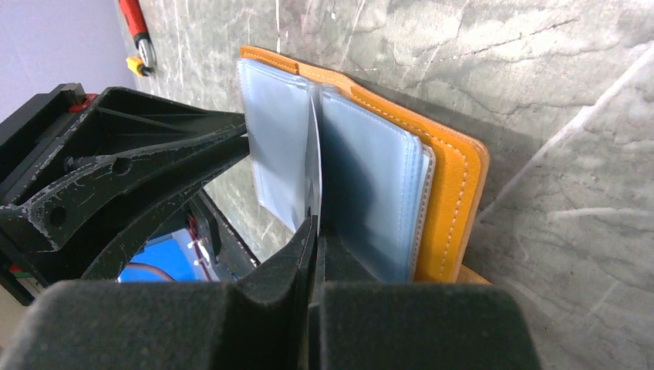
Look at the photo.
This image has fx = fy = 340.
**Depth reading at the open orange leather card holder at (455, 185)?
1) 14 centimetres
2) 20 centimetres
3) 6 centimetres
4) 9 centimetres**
4

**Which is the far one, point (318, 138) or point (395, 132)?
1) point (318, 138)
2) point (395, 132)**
1

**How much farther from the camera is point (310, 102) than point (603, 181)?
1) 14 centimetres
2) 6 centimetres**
2

